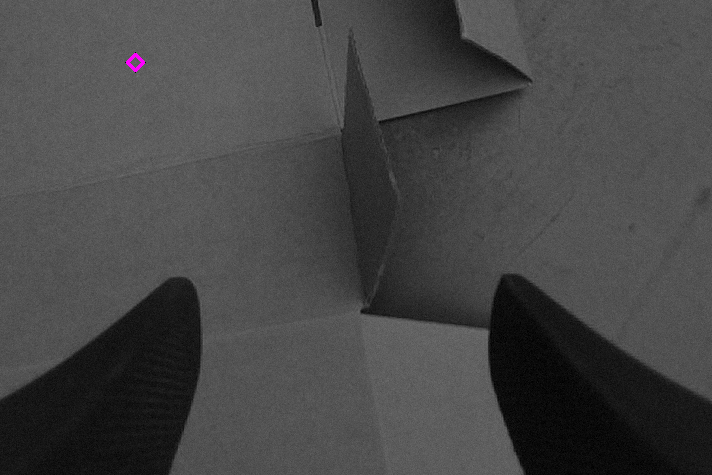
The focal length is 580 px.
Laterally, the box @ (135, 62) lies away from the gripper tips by 11.9 cm to the left.
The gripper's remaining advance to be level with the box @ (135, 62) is 24.1 cm.
